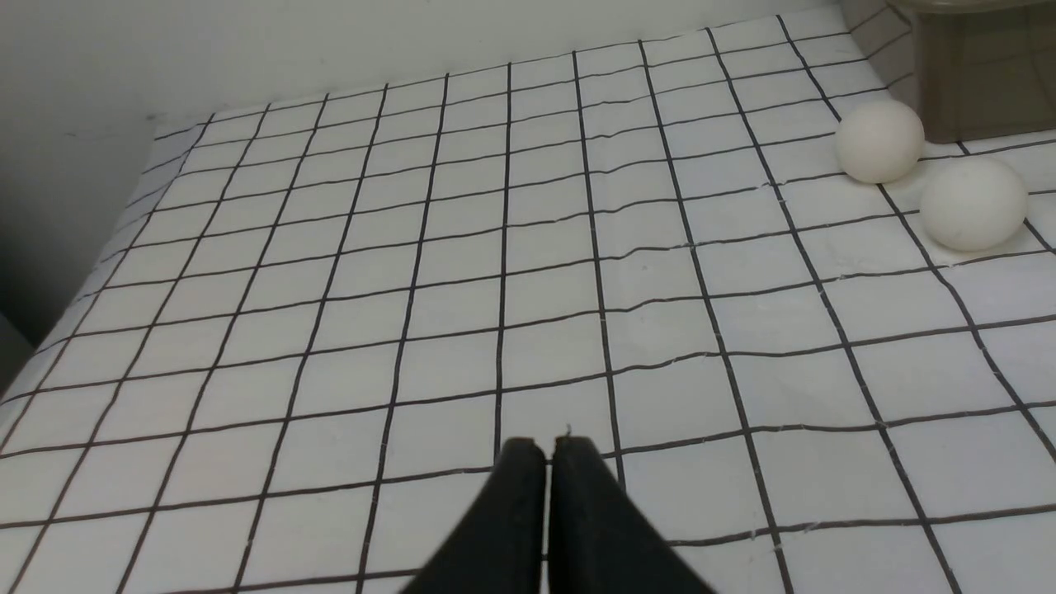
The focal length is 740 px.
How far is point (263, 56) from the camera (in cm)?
56.1
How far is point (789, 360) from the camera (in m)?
0.30
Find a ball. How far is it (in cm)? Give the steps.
Pixel: (881, 129)
Endpoints: (874, 101), (885, 181)
Size in the image = sqrt((885 - 874)^2 + (181 - 101)^2) = 81 px
True size: about 3.9 cm
Distance from the camera = focal length * true size / size in the image = 740 * 3.9 / 81 = 35.6 cm
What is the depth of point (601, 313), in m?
0.34
